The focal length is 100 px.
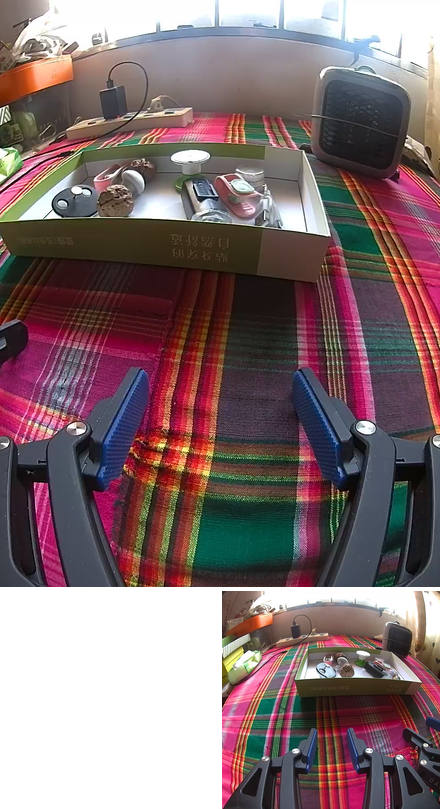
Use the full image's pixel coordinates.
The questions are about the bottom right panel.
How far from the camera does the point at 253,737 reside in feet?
0.38

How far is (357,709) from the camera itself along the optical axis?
0.495 feet

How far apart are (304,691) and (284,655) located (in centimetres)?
23.7

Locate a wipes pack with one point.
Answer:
[245,665]

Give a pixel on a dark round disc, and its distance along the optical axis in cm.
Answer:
(325,670), 18.8 cm

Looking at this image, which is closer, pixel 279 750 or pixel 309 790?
pixel 309 790

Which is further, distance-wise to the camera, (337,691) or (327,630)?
(327,630)

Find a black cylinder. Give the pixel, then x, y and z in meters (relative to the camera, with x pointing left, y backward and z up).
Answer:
[375, 671], at (-0.092, -0.195, 0.059)

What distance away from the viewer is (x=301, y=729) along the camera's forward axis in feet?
0.43

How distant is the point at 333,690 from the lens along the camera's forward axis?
15.8cm

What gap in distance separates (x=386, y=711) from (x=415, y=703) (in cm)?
8.5

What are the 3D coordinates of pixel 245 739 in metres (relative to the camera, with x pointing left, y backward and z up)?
(0.135, -0.113, -0.060)

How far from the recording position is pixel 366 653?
0.22 meters

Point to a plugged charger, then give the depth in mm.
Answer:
(296, 631), 388 mm

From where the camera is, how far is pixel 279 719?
14.0cm

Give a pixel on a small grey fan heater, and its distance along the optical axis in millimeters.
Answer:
(397, 639), 266 millimeters

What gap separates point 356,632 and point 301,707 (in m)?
0.60

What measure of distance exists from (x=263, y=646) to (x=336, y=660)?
482 millimetres

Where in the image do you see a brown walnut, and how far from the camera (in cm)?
(347, 670), 18.0 cm

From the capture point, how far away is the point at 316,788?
79 mm

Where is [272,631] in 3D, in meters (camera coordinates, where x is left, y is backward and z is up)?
(0.360, -0.463, 0.434)

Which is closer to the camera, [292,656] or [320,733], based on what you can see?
[320,733]

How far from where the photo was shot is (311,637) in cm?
40.1
